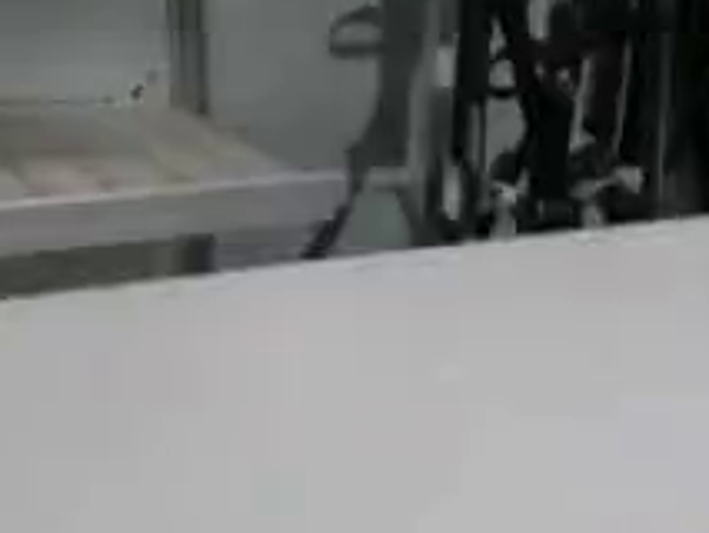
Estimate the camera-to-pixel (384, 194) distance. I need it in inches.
Maybe 36.7 inches.
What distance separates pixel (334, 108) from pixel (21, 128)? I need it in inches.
About 15.5 inches, straight-line.
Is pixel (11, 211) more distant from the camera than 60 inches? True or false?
false
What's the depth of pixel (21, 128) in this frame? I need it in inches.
Somewhere near 41.5 inches.
